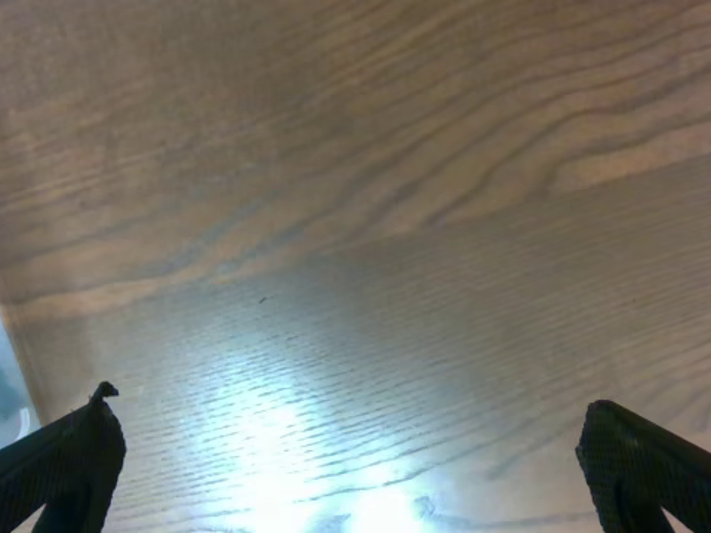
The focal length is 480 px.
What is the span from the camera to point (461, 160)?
0.949 feet

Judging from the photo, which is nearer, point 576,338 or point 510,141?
point 510,141

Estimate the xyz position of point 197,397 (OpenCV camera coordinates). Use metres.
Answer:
(-0.105, 0.088, 0.319)

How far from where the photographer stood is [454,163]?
0.290 metres

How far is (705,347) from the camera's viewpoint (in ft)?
1.014

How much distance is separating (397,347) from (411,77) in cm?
16.5

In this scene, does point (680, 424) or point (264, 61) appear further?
point (680, 424)

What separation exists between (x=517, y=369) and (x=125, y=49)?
1.023 feet

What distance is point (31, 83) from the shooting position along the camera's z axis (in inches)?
11.13

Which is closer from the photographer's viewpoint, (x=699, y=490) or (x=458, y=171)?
(x=699, y=490)

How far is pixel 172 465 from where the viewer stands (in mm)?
329

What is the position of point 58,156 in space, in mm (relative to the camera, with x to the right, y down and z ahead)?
(-183, -68, 291)

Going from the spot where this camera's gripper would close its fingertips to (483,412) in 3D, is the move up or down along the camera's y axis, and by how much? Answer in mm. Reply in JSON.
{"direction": "down", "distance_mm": 62}

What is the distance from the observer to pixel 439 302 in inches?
12.03

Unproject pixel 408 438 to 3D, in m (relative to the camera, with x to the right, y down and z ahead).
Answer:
(0.035, 0.116, 0.323)

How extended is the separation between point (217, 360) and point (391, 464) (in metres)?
0.137

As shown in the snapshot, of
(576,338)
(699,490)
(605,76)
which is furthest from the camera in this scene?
(576,338)

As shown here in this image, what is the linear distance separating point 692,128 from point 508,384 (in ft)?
0.622

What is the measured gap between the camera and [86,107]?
0.285m

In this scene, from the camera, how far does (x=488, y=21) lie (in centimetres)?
27.5

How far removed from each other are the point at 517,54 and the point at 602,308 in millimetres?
164

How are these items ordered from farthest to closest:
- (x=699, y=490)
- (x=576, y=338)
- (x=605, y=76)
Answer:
(x=576, y=338)
(x=605, y=76)
(x=699, y=490)

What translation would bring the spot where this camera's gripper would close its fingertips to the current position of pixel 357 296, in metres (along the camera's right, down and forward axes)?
(0.003, -0.015, 0.210)

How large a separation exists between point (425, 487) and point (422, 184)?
205 millimetres

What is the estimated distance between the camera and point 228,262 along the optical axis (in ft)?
0.991

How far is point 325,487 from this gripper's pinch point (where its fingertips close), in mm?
264

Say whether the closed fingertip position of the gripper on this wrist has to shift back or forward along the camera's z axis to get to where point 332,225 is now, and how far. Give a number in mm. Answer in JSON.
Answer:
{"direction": "forward", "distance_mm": 202}
